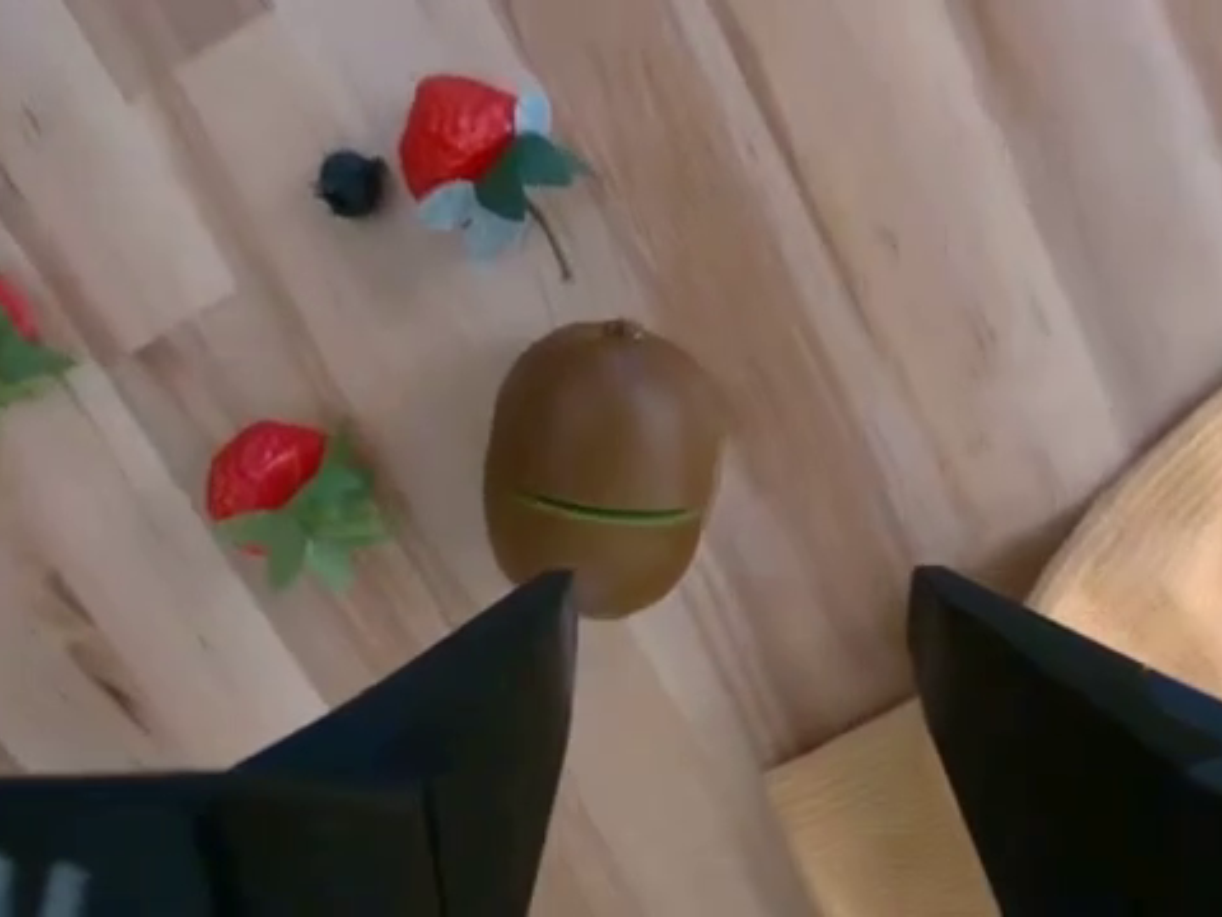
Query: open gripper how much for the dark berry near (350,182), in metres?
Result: I'd put it at 0.015 metres.
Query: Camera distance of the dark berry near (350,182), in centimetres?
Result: The dark berry near (350,182) sits about 18.8 centimetres away.
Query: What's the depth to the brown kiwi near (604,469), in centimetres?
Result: It's roughly 16.5 centimetres from the lens.
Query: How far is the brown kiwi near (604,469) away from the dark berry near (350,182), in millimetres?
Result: Somewhere around 92 millimetres.
